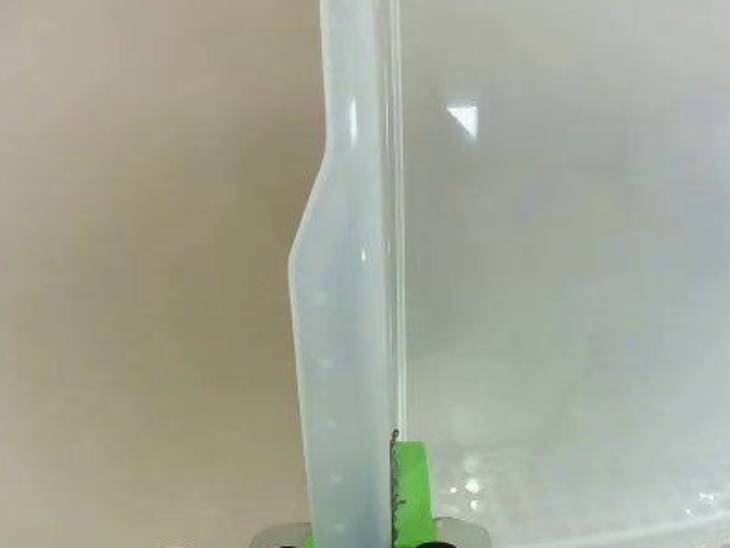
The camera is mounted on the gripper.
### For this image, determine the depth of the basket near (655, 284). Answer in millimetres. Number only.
212

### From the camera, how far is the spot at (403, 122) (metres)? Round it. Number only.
0.20

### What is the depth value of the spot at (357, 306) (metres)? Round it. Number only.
0.10

